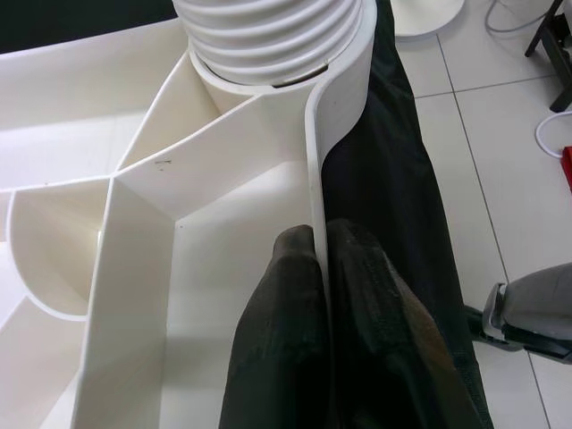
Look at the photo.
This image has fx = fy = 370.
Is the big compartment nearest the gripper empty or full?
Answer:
Empty
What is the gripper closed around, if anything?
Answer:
The wall of a white plastic organizer
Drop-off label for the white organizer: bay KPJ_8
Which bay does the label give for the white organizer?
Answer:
The label says the white organizer goes to bay KPJ_8.
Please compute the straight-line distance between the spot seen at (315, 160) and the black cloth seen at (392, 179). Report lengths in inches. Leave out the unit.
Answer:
1.7
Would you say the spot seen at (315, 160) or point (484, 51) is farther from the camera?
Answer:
point (484, 51)
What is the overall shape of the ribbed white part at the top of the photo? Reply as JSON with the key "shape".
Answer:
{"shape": "cylindrical"}
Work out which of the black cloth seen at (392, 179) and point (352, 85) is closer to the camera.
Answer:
point (352, 85)
